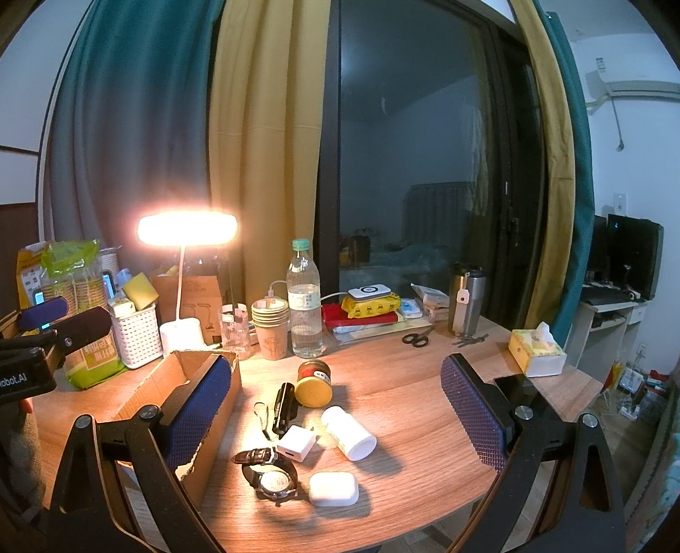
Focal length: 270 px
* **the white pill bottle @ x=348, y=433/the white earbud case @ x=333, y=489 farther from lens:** white pill bottle
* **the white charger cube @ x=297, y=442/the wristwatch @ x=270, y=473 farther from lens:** white charger cube
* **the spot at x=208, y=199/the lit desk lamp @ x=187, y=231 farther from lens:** spot at x=208, y=199
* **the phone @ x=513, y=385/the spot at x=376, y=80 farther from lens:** spot at x=376, y=80
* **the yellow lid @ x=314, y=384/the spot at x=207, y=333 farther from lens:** spot at x=207, y=333
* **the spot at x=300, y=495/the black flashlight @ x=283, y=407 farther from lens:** black flashlight @ x=283, y=407
